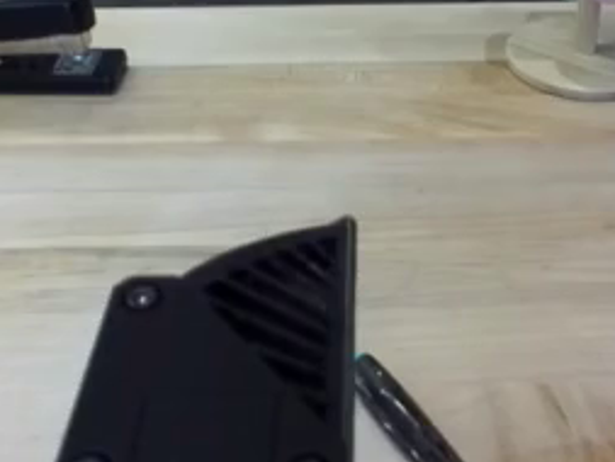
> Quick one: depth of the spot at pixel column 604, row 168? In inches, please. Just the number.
19.0
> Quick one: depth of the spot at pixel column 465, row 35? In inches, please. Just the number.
23.8
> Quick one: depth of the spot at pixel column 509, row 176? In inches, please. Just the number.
19.0
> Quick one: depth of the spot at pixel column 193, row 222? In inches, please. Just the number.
18.2
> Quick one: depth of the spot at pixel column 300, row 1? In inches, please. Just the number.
106.0
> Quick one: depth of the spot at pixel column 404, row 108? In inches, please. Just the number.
21.2
